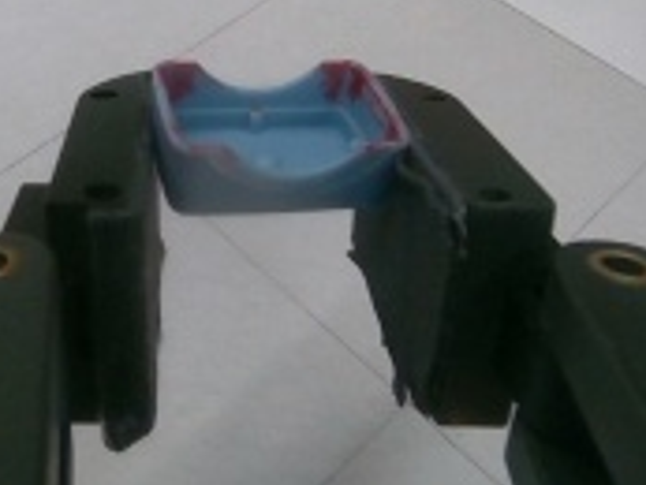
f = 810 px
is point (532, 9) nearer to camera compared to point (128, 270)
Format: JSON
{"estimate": false}
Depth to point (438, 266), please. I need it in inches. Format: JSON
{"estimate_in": 3.4}
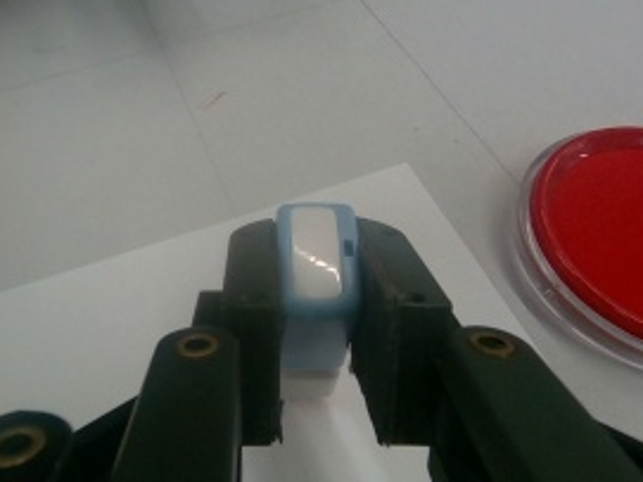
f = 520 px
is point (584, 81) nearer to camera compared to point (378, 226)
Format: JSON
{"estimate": false}
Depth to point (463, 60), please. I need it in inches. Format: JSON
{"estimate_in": 8.4}
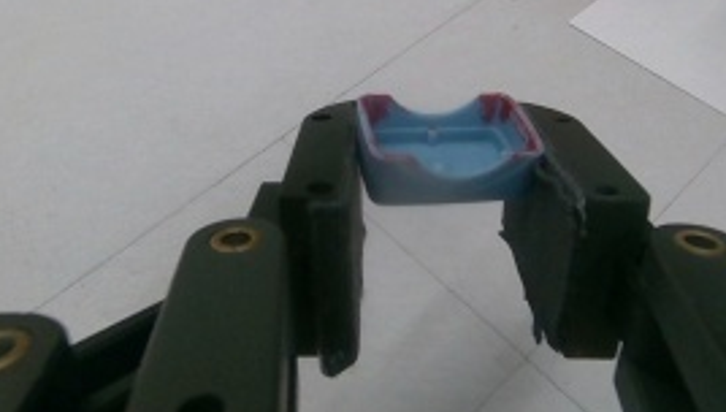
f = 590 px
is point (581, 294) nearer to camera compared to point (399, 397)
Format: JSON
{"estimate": true}
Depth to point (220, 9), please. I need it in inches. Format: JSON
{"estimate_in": 8.3}
